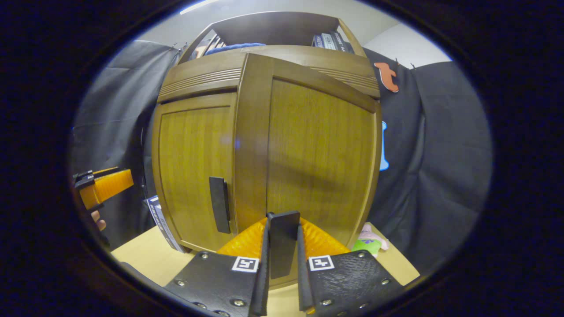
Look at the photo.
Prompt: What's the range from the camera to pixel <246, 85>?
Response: Around 119 mm.

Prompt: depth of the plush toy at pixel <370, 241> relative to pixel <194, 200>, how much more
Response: Close to 108 mm.

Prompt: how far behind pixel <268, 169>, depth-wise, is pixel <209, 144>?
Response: Pixel <209, 144> is 104 mm farther back.

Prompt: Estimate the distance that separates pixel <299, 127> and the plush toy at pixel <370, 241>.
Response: approx 539 mm

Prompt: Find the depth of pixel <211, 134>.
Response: Approximately 244 mm.

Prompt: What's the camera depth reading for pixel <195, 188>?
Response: It's about 260 mm away.

